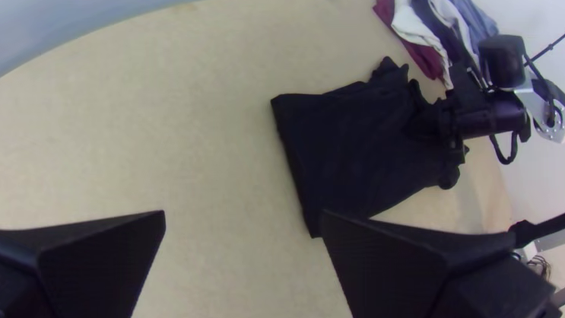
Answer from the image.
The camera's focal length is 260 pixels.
Compute the depth of the t-shirt near (344, 147) in camera coordinates.

About 34.5 cm.

Work out how far the t-shirt near (344, 147) is from the spot at (255, 256).

About 17.9 cm.

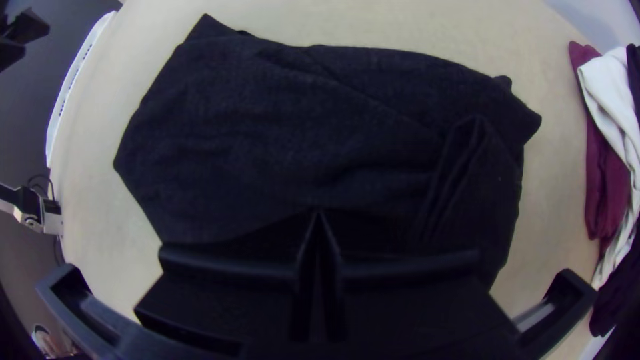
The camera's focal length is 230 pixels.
Compute the depth of the spot at (135, 103) in camera coordinates.

About 21.3 cm.

Work out how far the spot at (135, 64) is from the spot at (470, 29).

About 42.1 cm.

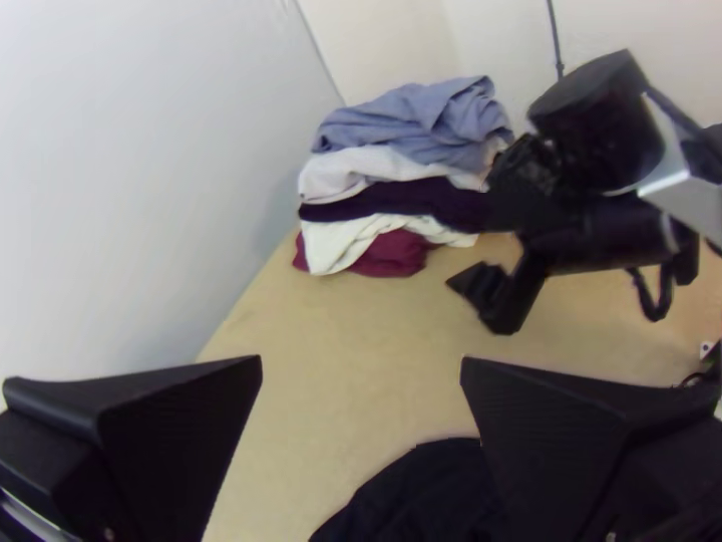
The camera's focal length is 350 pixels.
Compute the depth of the spot at (288, 248) in camera coordinates.

About 60.6 cm.

Work out how far the shirt near (424, 492) is from the spot at (576, 366).

About 19.4 cm.

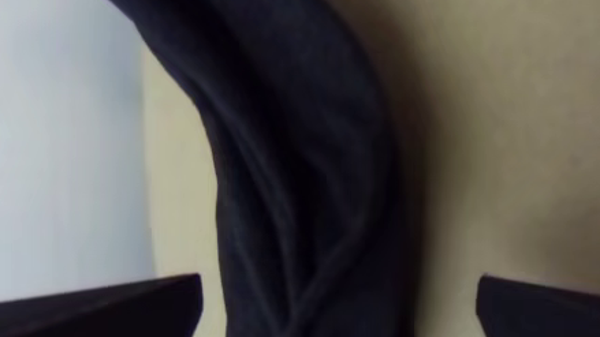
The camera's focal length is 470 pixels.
Compute the depth of the shirt near (304, 201) in camera coordinates.

About 17.9 cm.

Work out how far the shirt near (304, 201) is from the spot at (406, 22).

About 7.7 cm.

